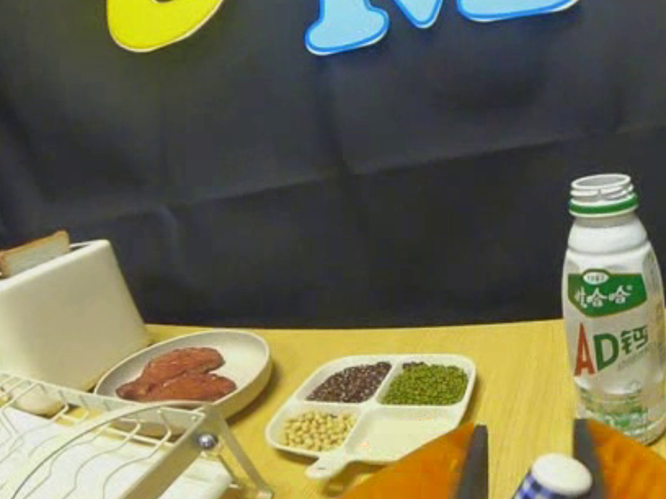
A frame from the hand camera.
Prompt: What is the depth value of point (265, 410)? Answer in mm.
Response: approximately 478 millimetres

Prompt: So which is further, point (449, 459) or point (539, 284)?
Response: point (539, 284)

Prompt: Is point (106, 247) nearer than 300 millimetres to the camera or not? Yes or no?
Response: no

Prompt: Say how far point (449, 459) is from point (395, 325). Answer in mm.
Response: approximately 594 millimetres

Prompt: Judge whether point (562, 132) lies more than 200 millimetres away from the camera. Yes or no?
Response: yes

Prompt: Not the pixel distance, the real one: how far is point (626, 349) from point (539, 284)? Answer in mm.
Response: approximately 375 millimetres

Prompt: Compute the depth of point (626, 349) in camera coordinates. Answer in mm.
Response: approximately 256 millimetres

